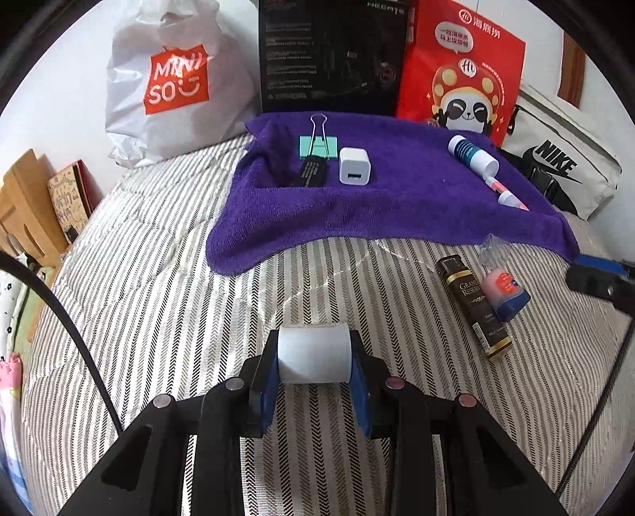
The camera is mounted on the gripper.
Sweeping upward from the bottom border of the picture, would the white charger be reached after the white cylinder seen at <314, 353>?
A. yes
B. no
A. yes
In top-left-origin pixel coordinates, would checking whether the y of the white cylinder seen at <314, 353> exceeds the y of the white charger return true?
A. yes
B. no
A. yes
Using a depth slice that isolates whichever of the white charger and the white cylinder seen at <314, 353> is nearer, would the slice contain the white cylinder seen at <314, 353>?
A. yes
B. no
A. yes
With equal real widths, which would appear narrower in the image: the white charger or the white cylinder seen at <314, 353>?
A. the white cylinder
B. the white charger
B. the white charger
